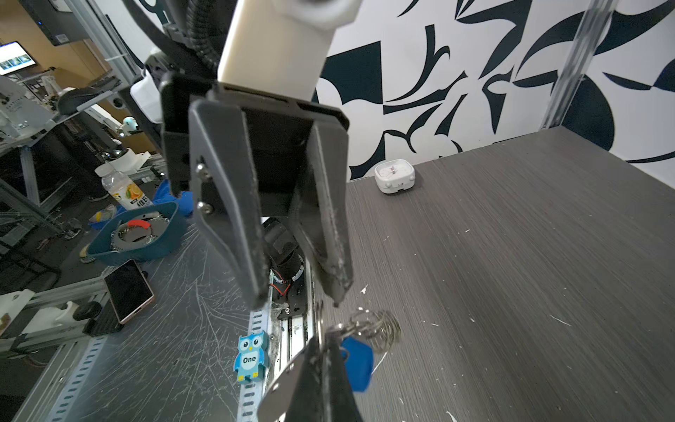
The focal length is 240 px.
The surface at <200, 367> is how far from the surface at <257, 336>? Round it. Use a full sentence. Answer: As the crow flies, the surface at <257, 336> to the surface at <200, 367> is 12 cm.
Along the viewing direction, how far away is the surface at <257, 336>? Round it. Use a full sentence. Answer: The camera sees the surface at <257, 336> at a depth of 41 cm.
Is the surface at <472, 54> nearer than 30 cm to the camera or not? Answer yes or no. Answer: No.
